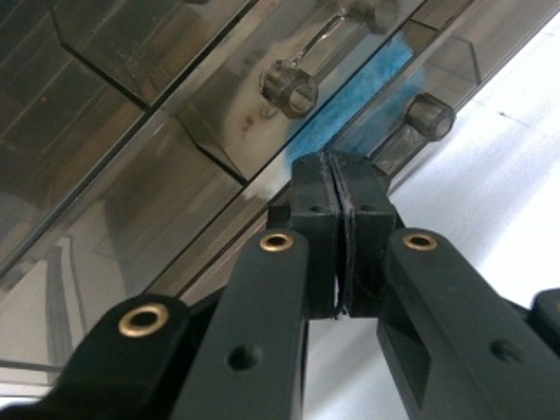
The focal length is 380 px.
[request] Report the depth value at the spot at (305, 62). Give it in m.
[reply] 0.086 metres
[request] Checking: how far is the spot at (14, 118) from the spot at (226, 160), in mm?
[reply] 42 millimetres
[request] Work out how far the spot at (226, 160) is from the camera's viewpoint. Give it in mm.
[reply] 94 millimetres
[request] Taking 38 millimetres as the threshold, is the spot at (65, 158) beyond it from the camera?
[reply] yes
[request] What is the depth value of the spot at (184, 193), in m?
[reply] 0.090 metres
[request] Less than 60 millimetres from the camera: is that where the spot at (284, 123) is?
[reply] no
